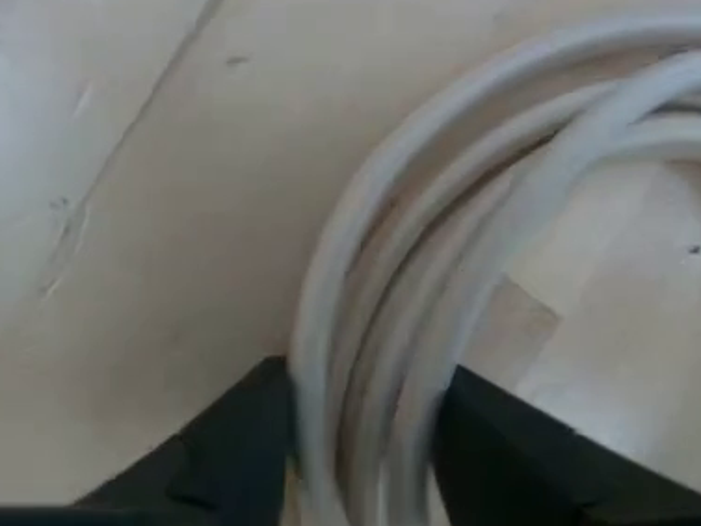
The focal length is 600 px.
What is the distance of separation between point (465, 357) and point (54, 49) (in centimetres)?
8.5

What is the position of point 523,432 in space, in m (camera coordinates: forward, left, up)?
(0.076, -0.021, -0.021)

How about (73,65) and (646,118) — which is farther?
(646,118)

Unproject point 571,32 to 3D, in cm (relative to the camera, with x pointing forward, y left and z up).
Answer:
(10.3, -3.6, 3.8)

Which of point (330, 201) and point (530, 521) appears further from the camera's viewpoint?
point (330, 201)

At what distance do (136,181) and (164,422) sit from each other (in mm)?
41

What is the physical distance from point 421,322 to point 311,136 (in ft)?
0.114

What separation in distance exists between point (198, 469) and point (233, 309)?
0.128 feet

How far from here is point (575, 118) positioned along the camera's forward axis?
0.102 m

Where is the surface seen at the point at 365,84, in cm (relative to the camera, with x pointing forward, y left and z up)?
(9.9, -0.2, 2.9)

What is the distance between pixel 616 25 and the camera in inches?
4.11

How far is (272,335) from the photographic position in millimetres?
103

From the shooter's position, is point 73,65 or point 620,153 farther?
point 620,153

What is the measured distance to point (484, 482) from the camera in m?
0.080

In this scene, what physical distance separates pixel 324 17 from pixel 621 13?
5.1 cm

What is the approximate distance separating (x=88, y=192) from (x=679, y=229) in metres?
0.110

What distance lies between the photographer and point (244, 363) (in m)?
0.102

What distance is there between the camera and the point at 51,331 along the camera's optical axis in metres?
0.090

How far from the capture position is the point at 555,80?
0.346 ft

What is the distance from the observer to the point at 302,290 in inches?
3.75

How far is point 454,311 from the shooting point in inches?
3.72
